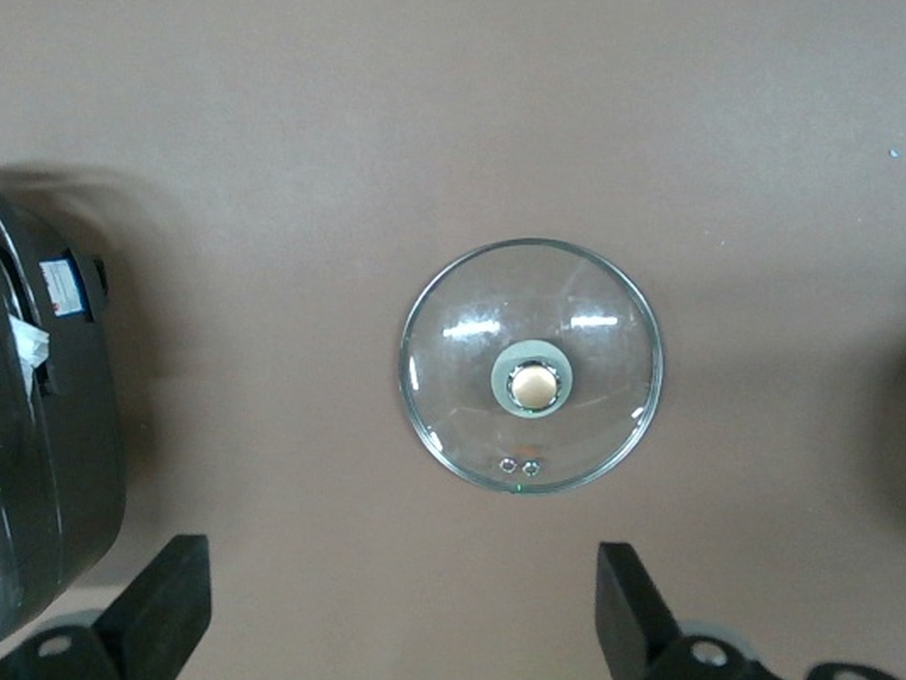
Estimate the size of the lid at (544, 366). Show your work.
Physical size ≈ 24.0 cm
Opposite edges: (400, 366), (662, 366)
Apparent size = 662 - 400 = 262 px
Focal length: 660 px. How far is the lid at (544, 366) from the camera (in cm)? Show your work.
Depth = focal length × physical size / apparent size = 660 × 24.0 / 262 = 60.5 cm
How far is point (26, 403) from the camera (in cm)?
47.7
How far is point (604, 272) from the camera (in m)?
0.59
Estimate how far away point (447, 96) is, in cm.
58.1
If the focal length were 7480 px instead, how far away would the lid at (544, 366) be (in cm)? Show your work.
Depth = focal length × physical size / apparent size = 7480 × 24.0 / 262 = 685.2 cm
